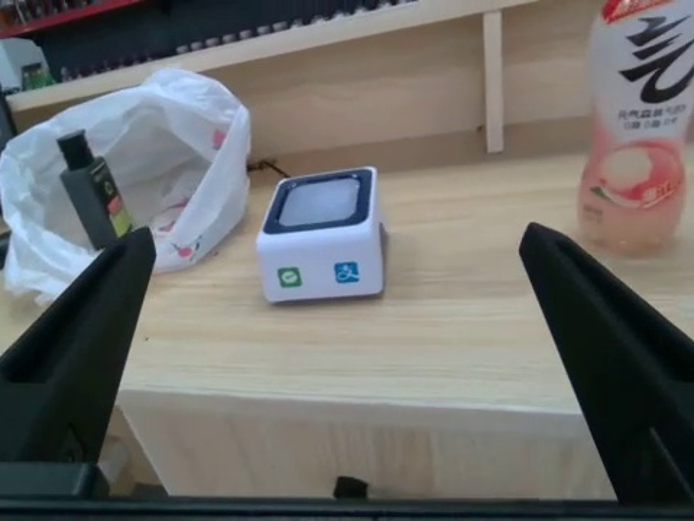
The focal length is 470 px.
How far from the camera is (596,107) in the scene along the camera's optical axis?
1.086ft

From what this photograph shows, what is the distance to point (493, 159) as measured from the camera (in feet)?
1.859

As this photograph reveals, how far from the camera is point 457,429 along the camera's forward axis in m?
0.279

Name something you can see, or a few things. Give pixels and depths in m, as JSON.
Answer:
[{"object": "pink peach drink bottle", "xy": [645, 123], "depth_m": 0.315}, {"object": "dark grey bottle", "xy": [91, 188], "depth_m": 0.518}, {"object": "white shopping bag", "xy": [171, 167], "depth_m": 0.690}, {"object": "white barcode scanner", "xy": [324, 236], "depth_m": 0.355}]

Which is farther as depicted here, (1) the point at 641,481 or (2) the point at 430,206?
(2) the point at 430,206

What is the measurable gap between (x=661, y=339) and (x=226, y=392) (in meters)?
0.276

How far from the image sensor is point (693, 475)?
0.070 m

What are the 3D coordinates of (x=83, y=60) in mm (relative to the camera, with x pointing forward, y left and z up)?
(2145, 1258, 956)

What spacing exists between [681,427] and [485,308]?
0.907 feet

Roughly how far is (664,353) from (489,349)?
0.230 m

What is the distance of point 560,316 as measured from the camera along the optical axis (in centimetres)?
10.8

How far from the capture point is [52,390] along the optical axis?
0.070 meters

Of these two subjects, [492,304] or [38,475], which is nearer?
[38,475]

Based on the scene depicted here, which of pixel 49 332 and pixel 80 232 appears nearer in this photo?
pixel 49 332

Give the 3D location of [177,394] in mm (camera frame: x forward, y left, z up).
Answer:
(322, 120, -94)

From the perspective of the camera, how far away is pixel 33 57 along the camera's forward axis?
2.172 metres

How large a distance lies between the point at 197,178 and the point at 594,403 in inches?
25.80

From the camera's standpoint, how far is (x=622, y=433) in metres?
0.086
